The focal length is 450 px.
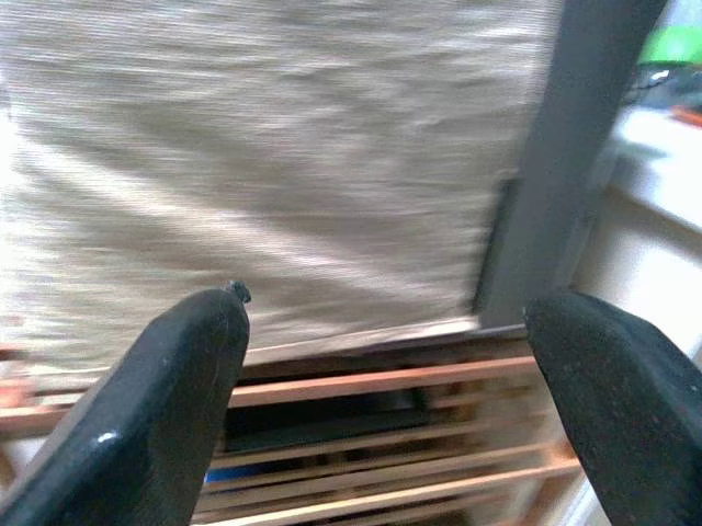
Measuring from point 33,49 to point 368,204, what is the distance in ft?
0.532

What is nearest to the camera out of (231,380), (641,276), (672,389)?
(672,389)

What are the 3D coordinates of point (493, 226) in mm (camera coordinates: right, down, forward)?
(81, -26, 271)

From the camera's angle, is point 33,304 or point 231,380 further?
point 33,304

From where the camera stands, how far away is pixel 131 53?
18.4 centimetres

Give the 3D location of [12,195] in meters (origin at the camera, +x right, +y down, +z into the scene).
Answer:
(-0.168, -0.036, 0.213)

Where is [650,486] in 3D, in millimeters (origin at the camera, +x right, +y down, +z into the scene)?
(41, 31, 63)

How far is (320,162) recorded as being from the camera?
222 mm

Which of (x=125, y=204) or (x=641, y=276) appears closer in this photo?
(x=125, y=204)

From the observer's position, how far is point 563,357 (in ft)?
0.275

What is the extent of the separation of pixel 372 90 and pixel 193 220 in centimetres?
10.9

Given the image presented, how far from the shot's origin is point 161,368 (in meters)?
0.064

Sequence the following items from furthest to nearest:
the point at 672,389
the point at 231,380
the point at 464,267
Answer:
the point at 464,267, the point at 231,380, the point at 672,389

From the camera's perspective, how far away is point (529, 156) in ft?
0.805

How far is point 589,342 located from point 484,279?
0.738 feet

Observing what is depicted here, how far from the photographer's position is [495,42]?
8.18 inches

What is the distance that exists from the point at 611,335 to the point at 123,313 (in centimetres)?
24.6

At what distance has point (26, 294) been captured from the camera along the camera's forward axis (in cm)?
23.9

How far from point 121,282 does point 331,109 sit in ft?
0.475

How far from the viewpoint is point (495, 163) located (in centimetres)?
24.2

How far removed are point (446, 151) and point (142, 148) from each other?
5.88 inches

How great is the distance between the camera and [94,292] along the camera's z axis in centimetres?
24.0

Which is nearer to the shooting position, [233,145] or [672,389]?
[672,389]
